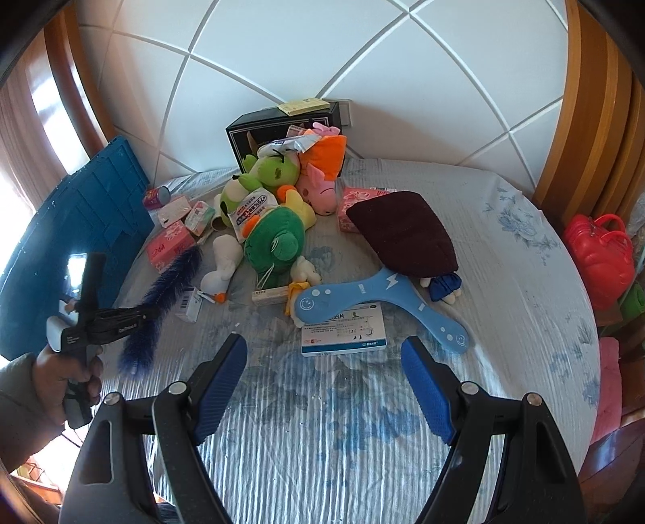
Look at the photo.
further back: the spot at pixel [352, 463] or the spot at pixel [149, 108]: spot at pixel [149, 108]
Euclidean distance the spot at pixel [352, 463] to the spot at pixel [301, 209] (millimetres): 421
range offset the spot at pixel [155, 186] behind the spot at pixel [113, 262] (millimetres): 455
the spot at pixel [301, 209] distance to camera (millimetres): 443
the spot at pixel [275, 168] range from camera (millimetres): 437
sensor-to-spot at pixel [141, 396] distance (millimetres): 334
estimated 3D distance, the spot at pixel [149, 108] to the spot at pixel [113, 262] (millimetres): 594
